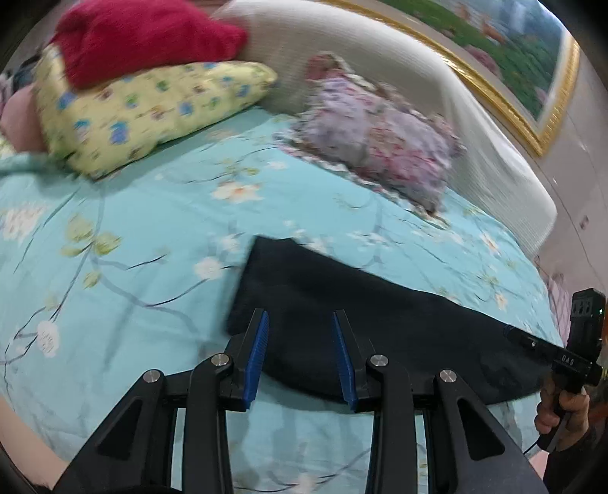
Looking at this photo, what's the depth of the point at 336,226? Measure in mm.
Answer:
355 mm
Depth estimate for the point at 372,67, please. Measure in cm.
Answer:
43.2 cm
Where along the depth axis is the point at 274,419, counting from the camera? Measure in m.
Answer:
0.153 m
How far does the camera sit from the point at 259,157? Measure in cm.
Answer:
41.9 cm
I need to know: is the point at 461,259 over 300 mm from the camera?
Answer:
yep
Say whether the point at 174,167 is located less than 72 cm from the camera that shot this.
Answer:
yep
